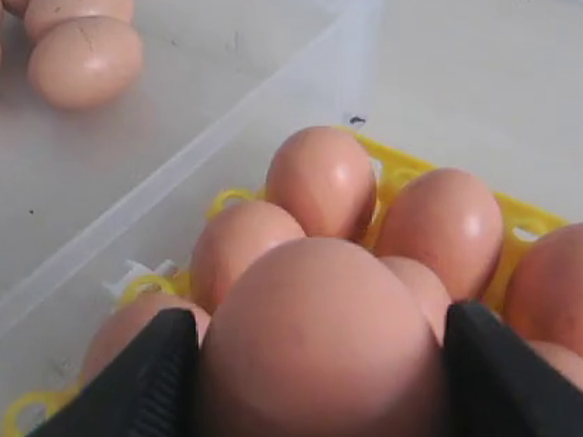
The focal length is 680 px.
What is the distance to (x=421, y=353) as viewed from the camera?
0.102 metres

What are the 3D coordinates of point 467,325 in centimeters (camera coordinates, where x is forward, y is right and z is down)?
(10.6, 2.7, 1.6)

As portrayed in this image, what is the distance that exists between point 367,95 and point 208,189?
0.491 ft

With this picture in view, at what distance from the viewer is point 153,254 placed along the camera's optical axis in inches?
9.43

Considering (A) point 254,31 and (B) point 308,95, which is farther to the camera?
(A) point 254,31

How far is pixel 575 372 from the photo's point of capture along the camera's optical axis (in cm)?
18.0

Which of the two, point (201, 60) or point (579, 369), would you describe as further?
point (201, 60)

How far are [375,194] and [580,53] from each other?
23.4cm

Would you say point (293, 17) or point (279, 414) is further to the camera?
point (293, 17)

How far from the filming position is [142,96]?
1.178 feet

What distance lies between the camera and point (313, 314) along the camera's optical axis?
9.7 cm

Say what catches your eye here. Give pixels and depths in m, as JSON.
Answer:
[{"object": "held egg", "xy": [319, 393], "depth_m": 0.093}]

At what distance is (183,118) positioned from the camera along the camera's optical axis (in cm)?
35.0

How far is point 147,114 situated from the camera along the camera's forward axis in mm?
351

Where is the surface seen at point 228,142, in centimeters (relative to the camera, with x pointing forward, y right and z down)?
(24.8, -2.3, -2.8)

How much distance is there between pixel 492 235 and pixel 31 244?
187 millimetres

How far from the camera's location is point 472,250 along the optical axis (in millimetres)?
222

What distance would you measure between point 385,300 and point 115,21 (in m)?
0.271
